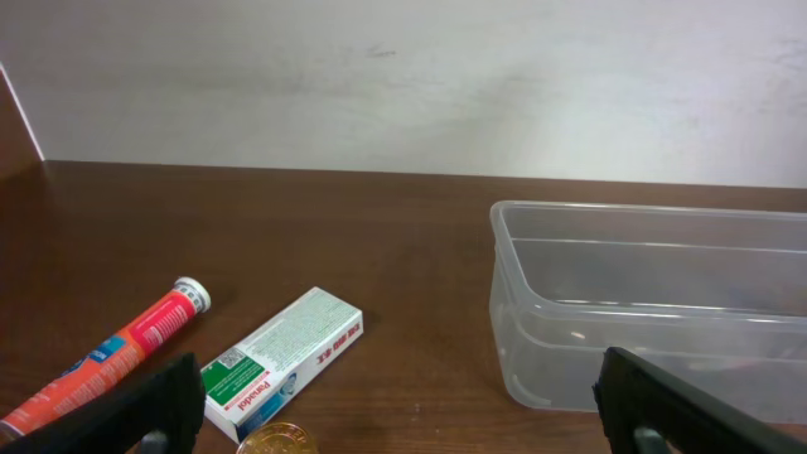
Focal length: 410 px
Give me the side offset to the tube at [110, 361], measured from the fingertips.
20.0 cm to the left.

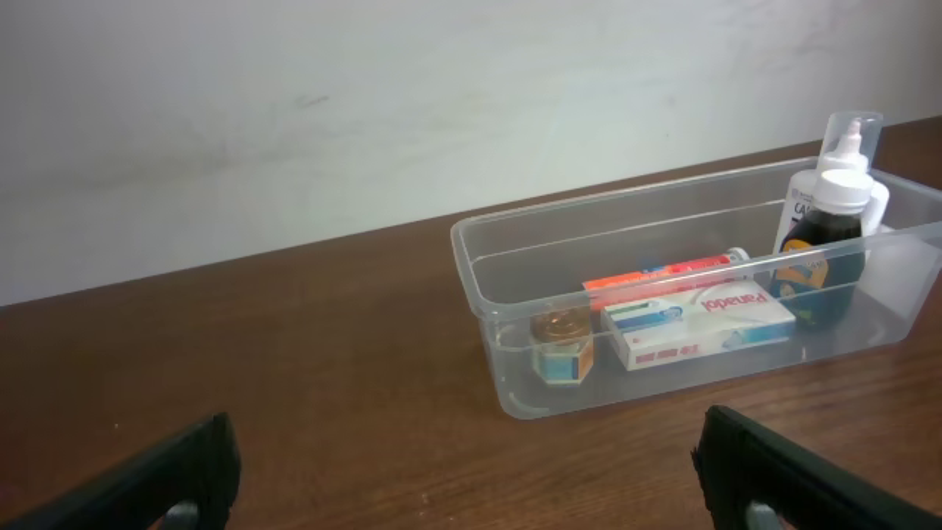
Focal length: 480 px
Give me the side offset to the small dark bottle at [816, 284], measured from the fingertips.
21.7 cm to the right.

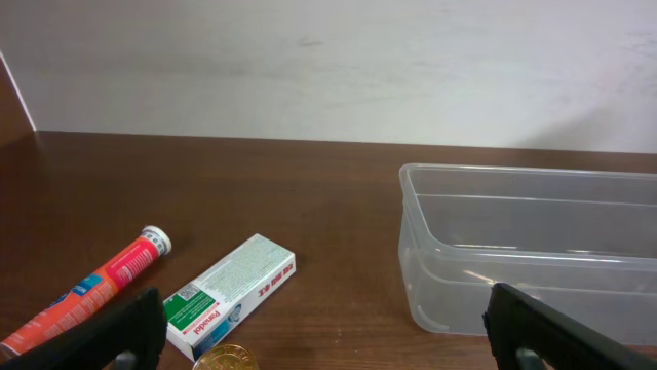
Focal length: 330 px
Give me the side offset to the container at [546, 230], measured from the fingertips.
24.0 cm to the right.

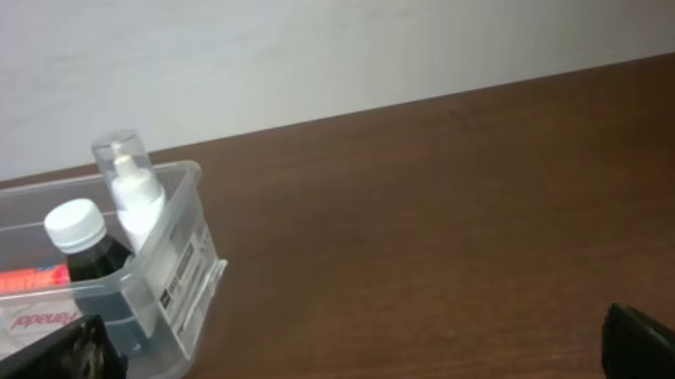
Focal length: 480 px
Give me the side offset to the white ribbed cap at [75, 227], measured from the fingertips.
16.1 cm to the left.

